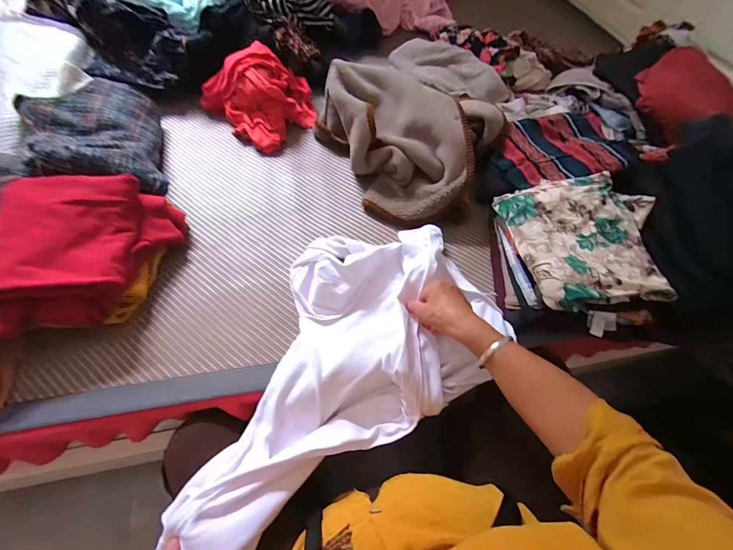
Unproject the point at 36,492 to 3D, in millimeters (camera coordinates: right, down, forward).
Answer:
(-712, 468, 689)

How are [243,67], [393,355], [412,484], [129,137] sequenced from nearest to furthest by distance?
[412,484] < [393,355] < [129,137] < [243,67]

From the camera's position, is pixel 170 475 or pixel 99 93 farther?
pixel 99 93

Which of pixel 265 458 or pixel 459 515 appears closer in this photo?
pixel 459 515

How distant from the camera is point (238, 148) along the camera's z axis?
2.467 feet

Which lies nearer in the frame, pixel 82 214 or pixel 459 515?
pixel 459 515

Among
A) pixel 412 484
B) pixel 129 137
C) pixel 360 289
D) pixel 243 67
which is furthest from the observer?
pixel 243 67

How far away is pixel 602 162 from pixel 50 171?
0.985 m

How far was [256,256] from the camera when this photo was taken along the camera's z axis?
0.603 m

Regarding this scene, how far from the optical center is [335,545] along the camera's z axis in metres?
0.330

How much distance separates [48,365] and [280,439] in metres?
0.360

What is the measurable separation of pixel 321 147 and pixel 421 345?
1.698 ft

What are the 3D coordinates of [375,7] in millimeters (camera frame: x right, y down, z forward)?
(28, -805, 965)

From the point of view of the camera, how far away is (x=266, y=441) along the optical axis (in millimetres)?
440

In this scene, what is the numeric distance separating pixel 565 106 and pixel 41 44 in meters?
1.255

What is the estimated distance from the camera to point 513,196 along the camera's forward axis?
0.569 meters

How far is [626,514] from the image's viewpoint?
0.768 feet

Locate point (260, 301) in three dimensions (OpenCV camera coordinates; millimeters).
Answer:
(-183, 46, 553)

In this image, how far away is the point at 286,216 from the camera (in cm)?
66.0

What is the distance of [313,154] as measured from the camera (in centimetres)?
74.6

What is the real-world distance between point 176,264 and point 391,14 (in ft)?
3.180

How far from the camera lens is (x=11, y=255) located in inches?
17.41

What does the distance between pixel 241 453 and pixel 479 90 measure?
95.2 centimetres
